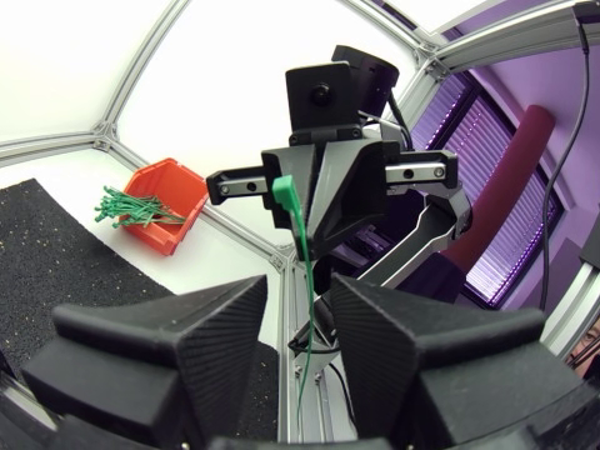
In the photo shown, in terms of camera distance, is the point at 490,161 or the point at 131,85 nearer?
the point at 131,85

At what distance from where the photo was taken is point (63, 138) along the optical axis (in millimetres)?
507

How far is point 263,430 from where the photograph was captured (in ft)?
1.018

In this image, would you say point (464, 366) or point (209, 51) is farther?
point (209, 51)

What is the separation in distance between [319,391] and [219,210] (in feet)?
1.856

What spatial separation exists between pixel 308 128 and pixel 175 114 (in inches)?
27.11

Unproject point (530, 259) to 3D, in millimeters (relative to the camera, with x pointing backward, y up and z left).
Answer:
(-2873, -534, -3099)

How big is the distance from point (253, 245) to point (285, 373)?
17.51 inches

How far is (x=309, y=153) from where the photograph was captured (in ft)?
0.478

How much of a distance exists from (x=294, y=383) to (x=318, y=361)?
0.209 feet

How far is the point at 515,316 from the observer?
38 millimetres

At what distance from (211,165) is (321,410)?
0.669m

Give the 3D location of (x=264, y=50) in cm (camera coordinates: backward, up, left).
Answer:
(-66.4, 47.4, 9.8)

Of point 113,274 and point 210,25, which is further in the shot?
point 210,25

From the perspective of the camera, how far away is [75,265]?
1.077 ft

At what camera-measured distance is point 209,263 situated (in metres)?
0.620

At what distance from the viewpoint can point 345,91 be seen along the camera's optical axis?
16.6 centimetres

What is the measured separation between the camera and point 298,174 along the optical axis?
130 mm

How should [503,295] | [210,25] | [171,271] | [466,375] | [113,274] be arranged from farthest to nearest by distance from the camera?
[503,295] > [210,25] > [171,271] > [113,274] > [466,375]

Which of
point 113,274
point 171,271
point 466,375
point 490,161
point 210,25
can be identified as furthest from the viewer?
point 490,161

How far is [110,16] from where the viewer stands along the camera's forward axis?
1.366ft

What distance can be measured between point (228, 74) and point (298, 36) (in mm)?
221

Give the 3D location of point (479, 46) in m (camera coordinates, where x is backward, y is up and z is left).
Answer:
(-0.442, 0.386, -0.403)
